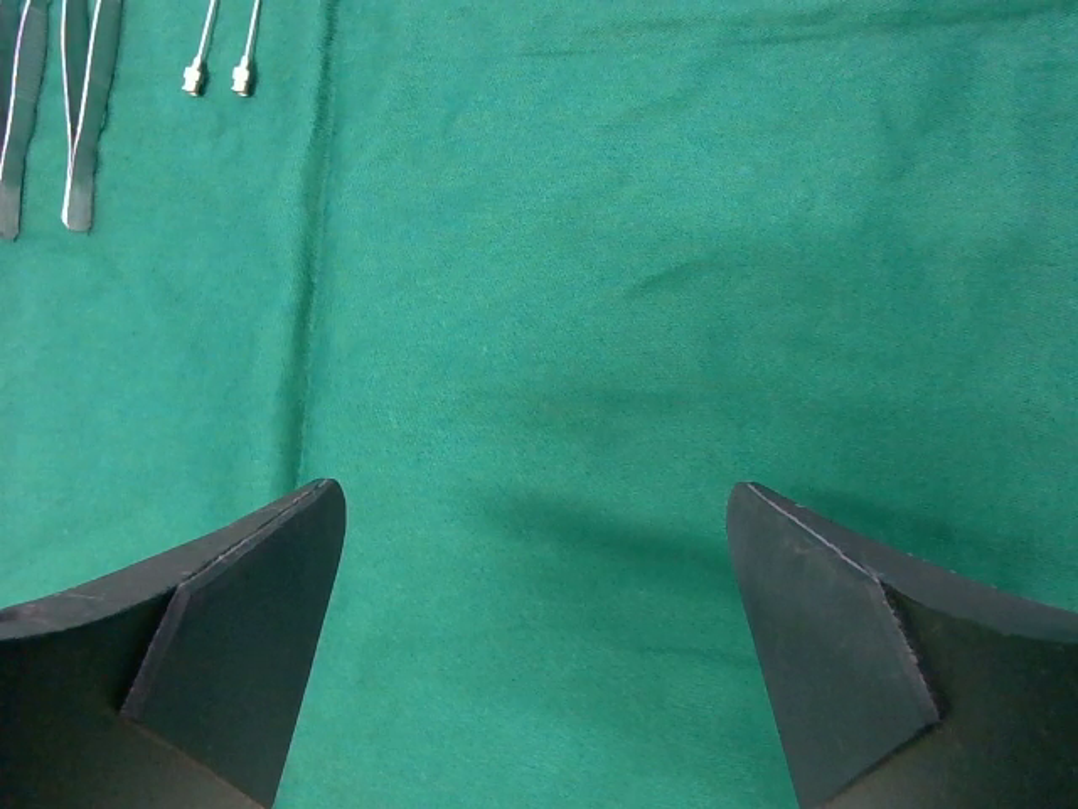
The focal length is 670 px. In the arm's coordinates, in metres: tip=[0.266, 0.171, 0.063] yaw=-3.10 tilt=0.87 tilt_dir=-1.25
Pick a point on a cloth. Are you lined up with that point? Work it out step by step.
Cloth: at (541, 273)
Spot straight below the gripper: (587, 454)
Gap right in the image ≈ -0.016 m
Gap up in the image ≈ 0.057 m
Image right, in the arm's axes = (cos(yaw), sin(yaw)) = (cos(-3.10), sin(-3.10)) = (-0.999, -0.042)
Image up, in the arm's axes = (-sin(yaw), cos(yaw)) = (0.042, -0.999)
Move = gap right × image right + gap up × image up = -0.016 × (-0.999, -0.042) + 0.057 × (0.042, -0.999) = (0.018, -0.056) m
Goal = tip + move = (0.266, 0.171) + (0.018, -0.056) = (0.284, 0.115) m
Distance to move = √(0.018² + (-0.056)²) = 0.059 m
Lined up (within 0.02 m)? 0.059 ≥ 0.02, so no
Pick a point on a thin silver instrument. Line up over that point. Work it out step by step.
Thin silver instrument: at (31, 42)
Spot straight below the gripper: (587, 454)
Gap right in the image ≈ -0.232 m
Gap up in the image ≈ 0.159 m
Image right, in the arm's axes = (cos(yaw), sin(yaw)) = (cos(-3.10), sin(-3.10)) = (-0.999, -0.042)
Image up, in the arm's axes = (-sin(yaw), cos(yaw)) = (0.042, -0.999)
Move = gap right × image right + gap up × image up = -0.232 × (-0.999, -0.042) + 0.159 × (0.042, -0.999) = (0.238, -0.149) m
Goal = tip + move = (0.266, 0.171) + (0.238, -0.149) = (0.504, 0.022) m
Distance to move = √(0.238² + (-0.149)²) = 0.281 m
Already lined up (within 0.02 m)? 0.281 ≥ 0.02, so no
